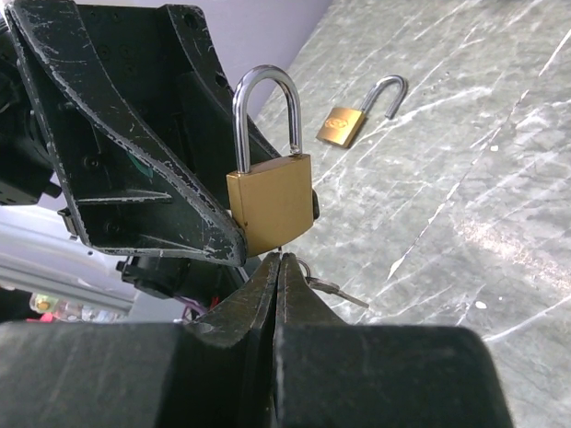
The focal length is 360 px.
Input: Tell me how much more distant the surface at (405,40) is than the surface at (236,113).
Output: 36.1 cm
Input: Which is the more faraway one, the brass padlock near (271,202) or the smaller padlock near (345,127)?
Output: The smaller padlock
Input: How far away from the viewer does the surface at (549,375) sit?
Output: 22.4 cm
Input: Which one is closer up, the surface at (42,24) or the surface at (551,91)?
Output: The surface at (42,24)
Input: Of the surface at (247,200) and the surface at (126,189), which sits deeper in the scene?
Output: The surface at (126,189)
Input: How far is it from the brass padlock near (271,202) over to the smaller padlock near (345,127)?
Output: 37.6 cm
